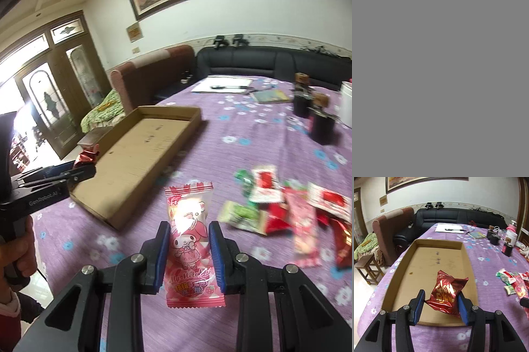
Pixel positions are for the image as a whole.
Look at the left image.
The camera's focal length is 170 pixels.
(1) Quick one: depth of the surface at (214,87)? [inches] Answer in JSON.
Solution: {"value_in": 20.4}
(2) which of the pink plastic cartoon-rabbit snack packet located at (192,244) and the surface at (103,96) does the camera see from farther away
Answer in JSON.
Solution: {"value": "surface at (103,96)"}
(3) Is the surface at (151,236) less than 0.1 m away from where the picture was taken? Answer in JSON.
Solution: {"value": false}
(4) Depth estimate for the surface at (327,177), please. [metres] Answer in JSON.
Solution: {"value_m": 0.179}
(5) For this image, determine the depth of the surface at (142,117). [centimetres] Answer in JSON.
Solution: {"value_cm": 46.1}
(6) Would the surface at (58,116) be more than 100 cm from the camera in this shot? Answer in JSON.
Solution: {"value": true}
